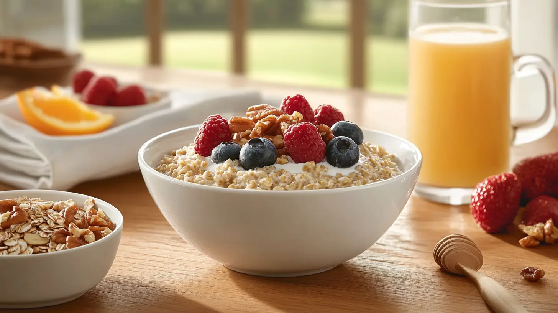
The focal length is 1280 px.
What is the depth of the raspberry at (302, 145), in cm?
65.9
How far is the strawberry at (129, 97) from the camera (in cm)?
90.0
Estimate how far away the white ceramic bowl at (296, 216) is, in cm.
64.4
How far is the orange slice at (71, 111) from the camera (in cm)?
85.2
